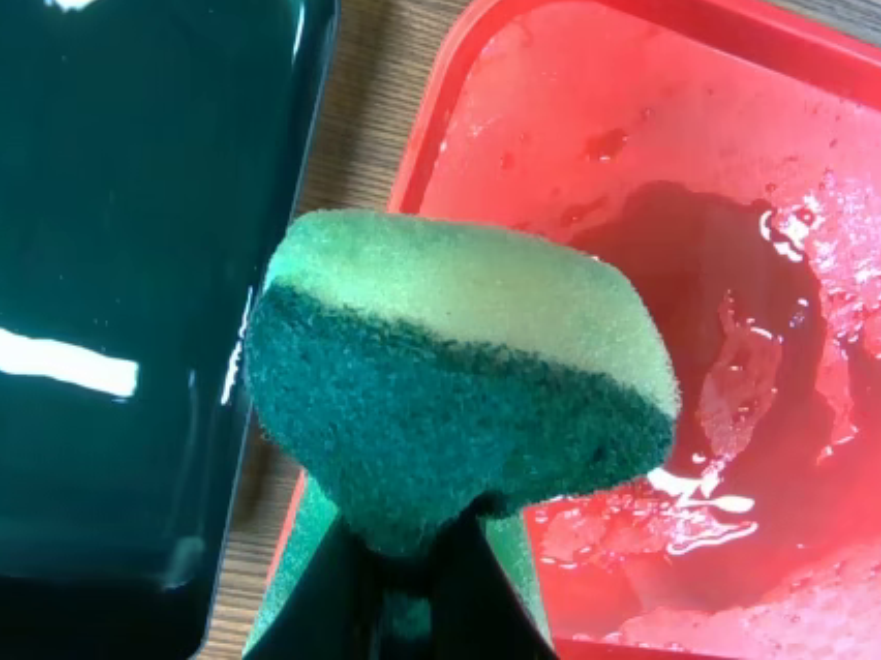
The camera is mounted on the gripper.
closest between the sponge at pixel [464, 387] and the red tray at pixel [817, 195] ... sponge
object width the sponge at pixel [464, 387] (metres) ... 0.049
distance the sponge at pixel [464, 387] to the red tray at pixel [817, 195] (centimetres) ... 22.5
